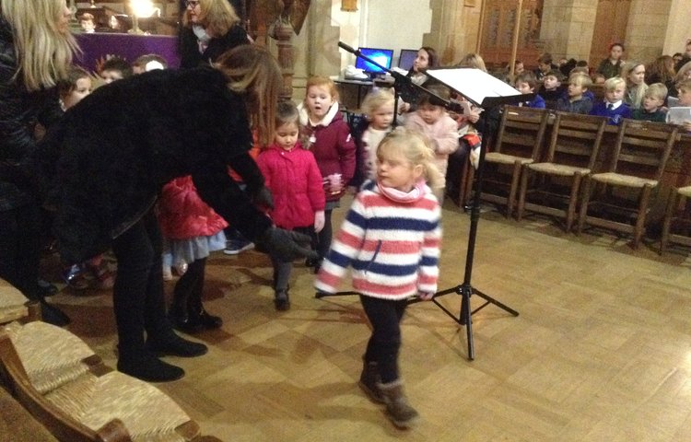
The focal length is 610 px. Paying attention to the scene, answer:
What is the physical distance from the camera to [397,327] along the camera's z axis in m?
2.22

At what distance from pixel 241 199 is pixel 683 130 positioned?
377 cm

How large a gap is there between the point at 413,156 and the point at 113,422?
144cm

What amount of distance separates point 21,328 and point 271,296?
1.78 meters

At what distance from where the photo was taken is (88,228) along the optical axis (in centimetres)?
198

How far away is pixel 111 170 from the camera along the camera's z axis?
195 cm

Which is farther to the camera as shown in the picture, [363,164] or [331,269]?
[363,164]

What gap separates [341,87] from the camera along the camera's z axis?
8.57m

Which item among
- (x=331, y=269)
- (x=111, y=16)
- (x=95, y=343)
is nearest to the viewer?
(x=331, y=269)

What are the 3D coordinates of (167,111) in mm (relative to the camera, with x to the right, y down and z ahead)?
(-562, -344, 1927)

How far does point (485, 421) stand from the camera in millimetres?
2287

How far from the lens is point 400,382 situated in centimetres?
224

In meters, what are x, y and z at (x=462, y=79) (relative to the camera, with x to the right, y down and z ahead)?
(0.52, -0.64, 2.75)

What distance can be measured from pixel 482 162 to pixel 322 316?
1104 millimetres

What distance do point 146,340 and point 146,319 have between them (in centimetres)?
20

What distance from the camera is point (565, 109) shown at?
5609mm

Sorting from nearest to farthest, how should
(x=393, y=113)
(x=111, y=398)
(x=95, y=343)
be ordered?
(x=111, y=398) < (x=95, y=343) < (x=393, y=113)

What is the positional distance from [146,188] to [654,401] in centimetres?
215

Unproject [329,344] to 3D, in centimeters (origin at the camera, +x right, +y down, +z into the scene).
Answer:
(-7, 57, 282)

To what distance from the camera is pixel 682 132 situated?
4.42m

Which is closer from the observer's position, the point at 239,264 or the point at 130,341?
the point at 130,341

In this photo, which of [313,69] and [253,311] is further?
[313,69]

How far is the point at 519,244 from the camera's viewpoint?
4.41 metres
